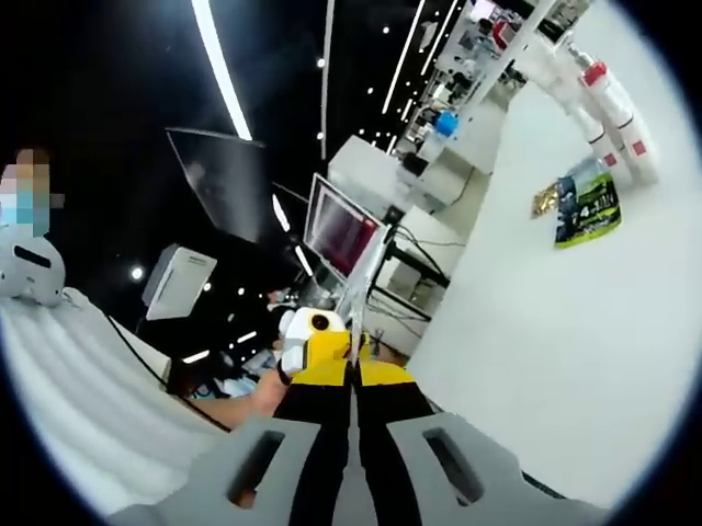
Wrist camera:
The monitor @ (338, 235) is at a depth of 69.9 cm.
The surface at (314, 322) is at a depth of 26.7 cm.
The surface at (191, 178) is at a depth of 59.2 cm.
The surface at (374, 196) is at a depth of 445.8 cm.
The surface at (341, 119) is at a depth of 394.8 cm.
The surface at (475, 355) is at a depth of 27.7 cm.
